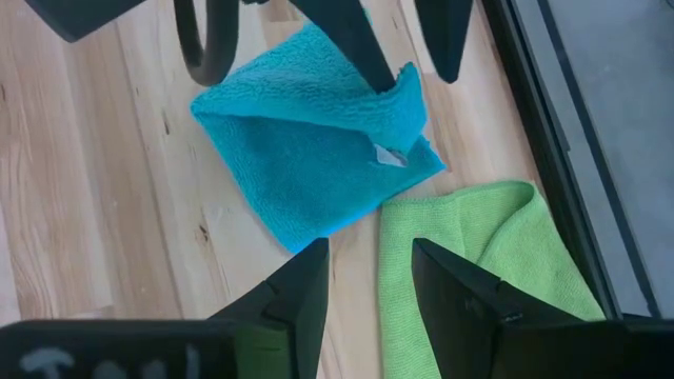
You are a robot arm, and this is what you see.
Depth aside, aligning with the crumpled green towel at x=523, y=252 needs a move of fifteen centimetres to the right and ten centimetres down.
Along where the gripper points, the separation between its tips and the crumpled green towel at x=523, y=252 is sixteen centimetres.
